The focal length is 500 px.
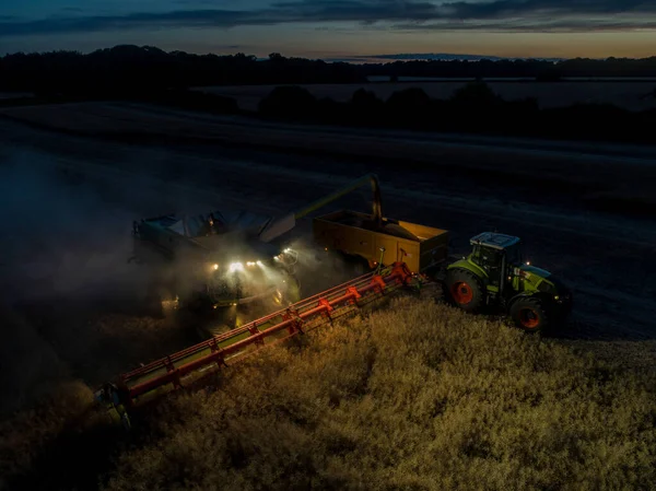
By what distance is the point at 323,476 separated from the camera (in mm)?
7367

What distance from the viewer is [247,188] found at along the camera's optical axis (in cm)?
2781

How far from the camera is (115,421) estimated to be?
8547 mm

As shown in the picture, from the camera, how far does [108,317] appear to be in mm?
12547

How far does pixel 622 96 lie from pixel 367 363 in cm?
5591

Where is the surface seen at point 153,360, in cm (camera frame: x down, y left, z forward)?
(248, 377, 1073)

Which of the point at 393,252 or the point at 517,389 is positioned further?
the point at 393,252

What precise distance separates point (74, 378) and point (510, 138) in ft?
128

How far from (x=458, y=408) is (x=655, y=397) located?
380 centimetres

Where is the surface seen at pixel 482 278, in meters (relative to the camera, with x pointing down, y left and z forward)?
(0.79, -3.74, 12.02)

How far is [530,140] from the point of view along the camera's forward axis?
39906 millimetres

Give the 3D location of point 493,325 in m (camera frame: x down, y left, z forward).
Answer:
(1.87, -3.88, 11.64)

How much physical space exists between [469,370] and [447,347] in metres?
0.97

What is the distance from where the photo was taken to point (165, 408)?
29.1ft

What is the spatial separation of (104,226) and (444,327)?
15.0m

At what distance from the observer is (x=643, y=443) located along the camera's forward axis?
26.1 ft

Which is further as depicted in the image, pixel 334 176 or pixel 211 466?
pixel 334 176

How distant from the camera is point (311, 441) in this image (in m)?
8.08

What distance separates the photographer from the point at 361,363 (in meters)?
10.2

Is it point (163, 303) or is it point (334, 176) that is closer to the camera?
point (163, 303)

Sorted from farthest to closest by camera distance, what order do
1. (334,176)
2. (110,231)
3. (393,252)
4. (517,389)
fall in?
(334,176) → (110,231) → (393,252) → (517,389)

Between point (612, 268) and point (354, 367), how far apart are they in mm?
10467

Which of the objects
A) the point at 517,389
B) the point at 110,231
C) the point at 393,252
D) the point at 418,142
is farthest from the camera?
the point at 418,142
